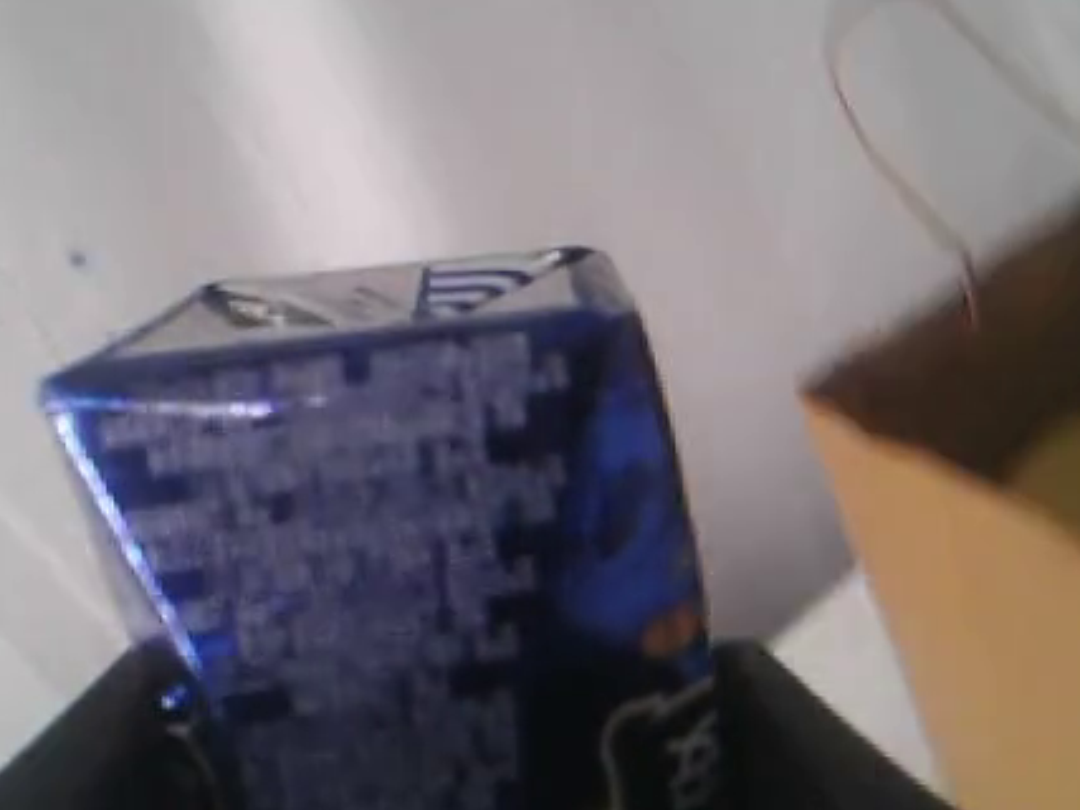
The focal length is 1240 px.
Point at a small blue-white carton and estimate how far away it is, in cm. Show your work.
Position in the image: (378, 504)
Edges: (171, 731), (703, 619)
Size in pixels = sqrt((703 - 171)^2 + (731 - 619)^2) = 544 px
Physical size ≈ 4.1 cm
Depth = focal length * physical size / size in pixels = 1240 * 4.1 / 544 = 9.3 cm
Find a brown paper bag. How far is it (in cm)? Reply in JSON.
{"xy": [1038, 580], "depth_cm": 33.4}
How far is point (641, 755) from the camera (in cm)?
9.4
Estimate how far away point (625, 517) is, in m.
0.088
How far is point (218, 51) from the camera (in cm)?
58.8
